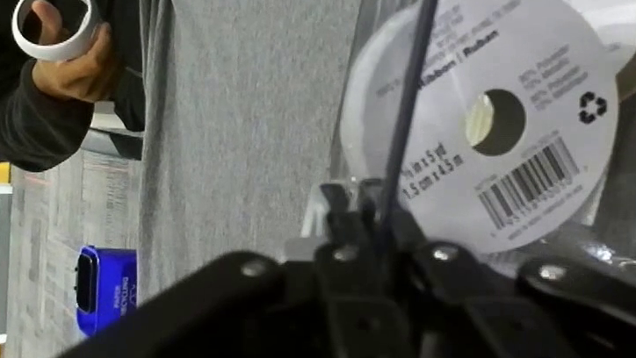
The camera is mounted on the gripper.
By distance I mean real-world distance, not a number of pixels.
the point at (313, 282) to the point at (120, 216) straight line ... 129.4 inches.
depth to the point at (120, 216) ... 127.8 inches.
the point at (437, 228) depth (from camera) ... 7.5 inches.
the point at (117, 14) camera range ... 40.2 inches.
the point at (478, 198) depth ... 7.5 inches.
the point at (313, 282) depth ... 5.0 inches.
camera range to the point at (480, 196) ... 7.5 inches.
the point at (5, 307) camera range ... 191.0 inches.
